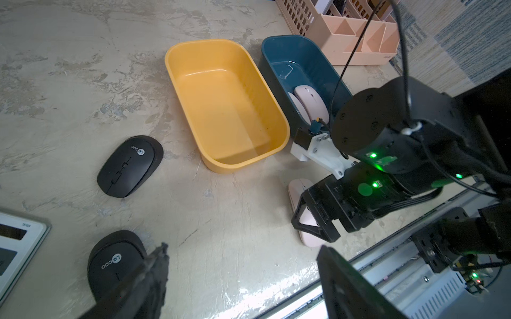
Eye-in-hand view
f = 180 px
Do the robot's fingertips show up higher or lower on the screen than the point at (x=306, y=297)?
Higher
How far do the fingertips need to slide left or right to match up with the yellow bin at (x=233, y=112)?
Left by 3.0 centimetres
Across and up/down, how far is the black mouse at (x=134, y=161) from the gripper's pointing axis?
Left by 16.4 centimetres; down by 3.6 centimetres
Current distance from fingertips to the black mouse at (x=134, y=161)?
23.4 centimetres
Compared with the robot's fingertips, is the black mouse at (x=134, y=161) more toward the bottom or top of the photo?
Top
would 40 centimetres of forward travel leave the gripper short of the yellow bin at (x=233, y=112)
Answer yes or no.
No
